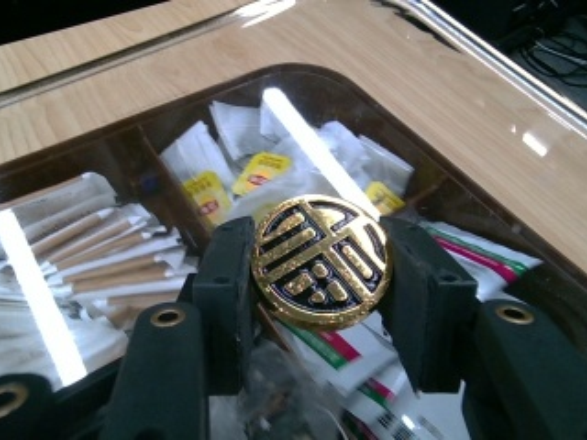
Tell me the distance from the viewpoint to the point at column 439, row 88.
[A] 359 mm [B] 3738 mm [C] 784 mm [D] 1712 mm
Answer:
[A] 359 mm
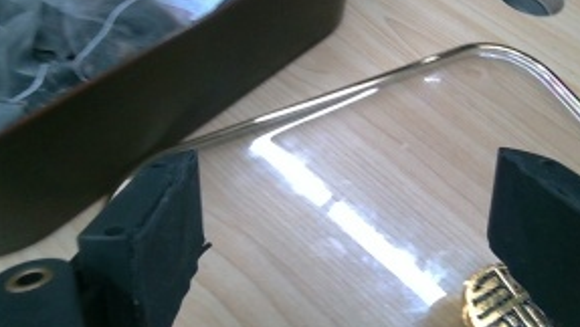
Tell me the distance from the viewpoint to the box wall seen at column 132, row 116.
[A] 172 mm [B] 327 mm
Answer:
[A] 172 mm
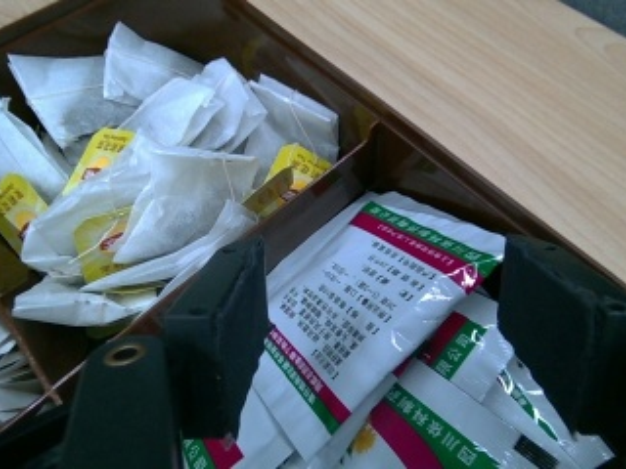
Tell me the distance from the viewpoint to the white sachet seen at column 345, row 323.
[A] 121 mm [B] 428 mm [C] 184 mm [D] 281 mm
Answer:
[A] 121 mm
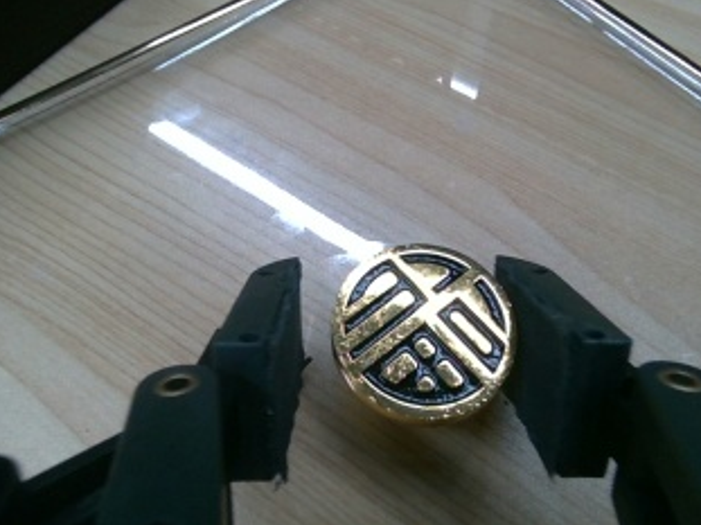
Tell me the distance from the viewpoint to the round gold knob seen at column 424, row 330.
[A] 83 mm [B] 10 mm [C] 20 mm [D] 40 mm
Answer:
[A] 83 mm
